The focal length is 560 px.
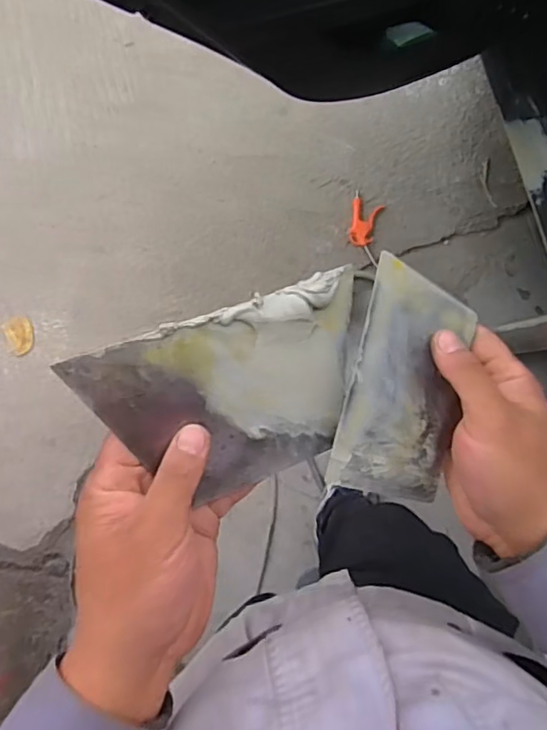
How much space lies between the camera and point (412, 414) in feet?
1.180

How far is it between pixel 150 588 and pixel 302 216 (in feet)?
4.462

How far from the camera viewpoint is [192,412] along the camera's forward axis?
34.1 centimetres

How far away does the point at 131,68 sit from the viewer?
1667 millimetres

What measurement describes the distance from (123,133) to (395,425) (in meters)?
1.524

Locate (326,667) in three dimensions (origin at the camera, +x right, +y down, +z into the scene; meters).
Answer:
(0.030, 0.157, 0.336)

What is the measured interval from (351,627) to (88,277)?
1.367 metres

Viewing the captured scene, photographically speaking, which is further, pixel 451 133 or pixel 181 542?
pixel 451 133

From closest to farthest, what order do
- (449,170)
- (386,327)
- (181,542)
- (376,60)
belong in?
(181,542)
(386,327)
(376,60)
(449,170)

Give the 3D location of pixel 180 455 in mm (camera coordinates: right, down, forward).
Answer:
(-51, 47, 333)

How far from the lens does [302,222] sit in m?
1.548

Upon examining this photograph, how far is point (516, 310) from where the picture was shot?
4.822ft

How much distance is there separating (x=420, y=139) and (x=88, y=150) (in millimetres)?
979

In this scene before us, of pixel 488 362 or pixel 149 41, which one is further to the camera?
pixel 149 41

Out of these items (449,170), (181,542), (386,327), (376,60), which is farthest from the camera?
(449,170)

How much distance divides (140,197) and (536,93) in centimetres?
106.2

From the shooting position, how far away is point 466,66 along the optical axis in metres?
1.580

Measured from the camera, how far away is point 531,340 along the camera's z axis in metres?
1.241

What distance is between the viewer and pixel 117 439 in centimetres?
33.5

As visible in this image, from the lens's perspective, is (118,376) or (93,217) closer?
(118,376)

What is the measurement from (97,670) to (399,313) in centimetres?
24.2

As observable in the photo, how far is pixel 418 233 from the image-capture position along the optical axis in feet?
4.951

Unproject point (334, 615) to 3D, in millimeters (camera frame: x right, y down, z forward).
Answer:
(38, 144, 367)
